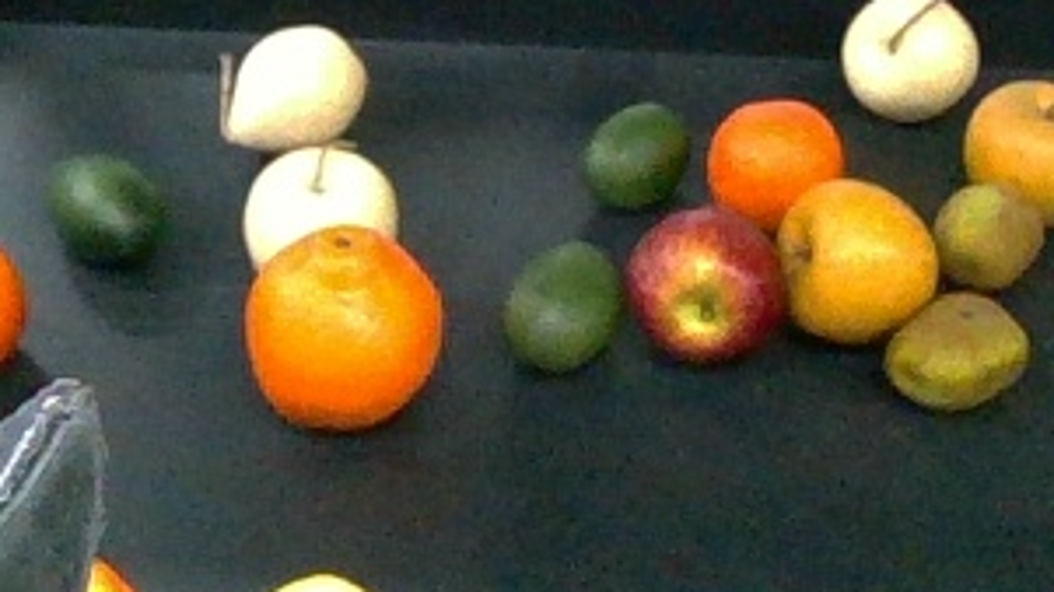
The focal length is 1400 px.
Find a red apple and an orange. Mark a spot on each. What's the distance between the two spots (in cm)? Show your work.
Red apple: at (702, 267), depth ≈ 72.9 cm
Orange: at (344, 310), depth ≈ 67.0 cm
Difference in the image plane ≈ 17.8 cm
Depth difference = 72.9 - 67.0 = 5.9 cm
Distance = sqrt(difference in the image plane^2 + depth difference^2) = sqrt(17.8^2 + 5.9^2) = 18.8 cm
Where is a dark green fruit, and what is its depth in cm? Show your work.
Location: (562, 310)
Edges: (563, 243), (563, 369)
Apparent size = 369 - 243 = 126 px
Real size ≈ 7.0 cm
Depth = focal length * real size / apparent size = 1400 * 7.0 / 126 = 77.8 cm
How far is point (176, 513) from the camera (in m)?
0.659
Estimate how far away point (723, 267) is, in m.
0.729
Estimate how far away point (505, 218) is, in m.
0.862
